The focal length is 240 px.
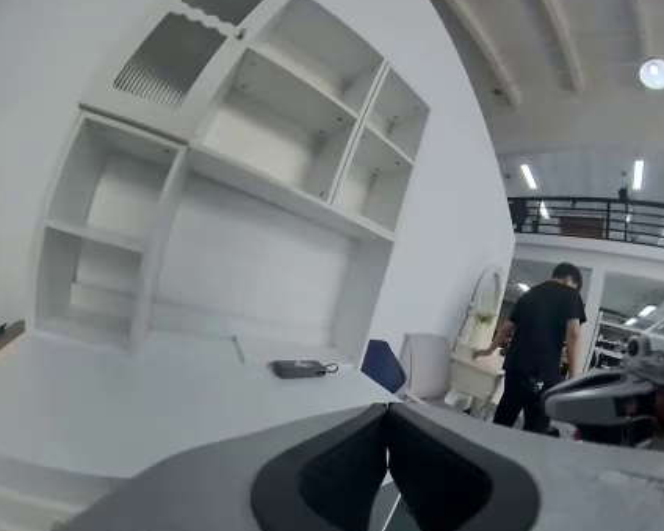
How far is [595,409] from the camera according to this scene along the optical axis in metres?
0.094

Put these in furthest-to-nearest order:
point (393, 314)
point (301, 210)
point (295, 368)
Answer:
point (393, 314), point (301, 210), point (295, 368)

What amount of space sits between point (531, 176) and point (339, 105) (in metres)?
5.655

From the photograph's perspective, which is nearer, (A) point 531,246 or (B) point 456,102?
(B) point 456,102

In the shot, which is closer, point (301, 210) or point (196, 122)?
point (196, 122)

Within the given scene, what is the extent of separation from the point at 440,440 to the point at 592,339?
15.211 feet

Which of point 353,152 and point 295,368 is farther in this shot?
point 353,152

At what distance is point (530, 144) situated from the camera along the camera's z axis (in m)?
3.622

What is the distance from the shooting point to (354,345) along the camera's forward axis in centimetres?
89.1

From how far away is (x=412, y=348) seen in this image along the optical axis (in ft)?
4.219

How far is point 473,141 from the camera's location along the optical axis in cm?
151.1

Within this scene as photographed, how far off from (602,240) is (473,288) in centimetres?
349.9

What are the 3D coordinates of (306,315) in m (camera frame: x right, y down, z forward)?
(-0.110, 0.206, 0.983)

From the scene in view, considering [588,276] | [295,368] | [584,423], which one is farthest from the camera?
[588,276]

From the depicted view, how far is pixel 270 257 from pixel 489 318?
5.699ft

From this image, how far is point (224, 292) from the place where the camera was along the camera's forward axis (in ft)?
2.710

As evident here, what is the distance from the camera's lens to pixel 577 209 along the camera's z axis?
9.966 feet

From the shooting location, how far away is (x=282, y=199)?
30.69 inches

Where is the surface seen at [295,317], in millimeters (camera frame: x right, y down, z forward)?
(-152, 207, 961)

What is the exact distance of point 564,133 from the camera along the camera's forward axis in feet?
9.915

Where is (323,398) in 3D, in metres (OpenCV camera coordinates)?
(-0.035, 0.348, 0.576)

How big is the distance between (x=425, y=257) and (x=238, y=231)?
1012 millimetres

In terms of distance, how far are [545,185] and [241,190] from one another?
593.8 cm
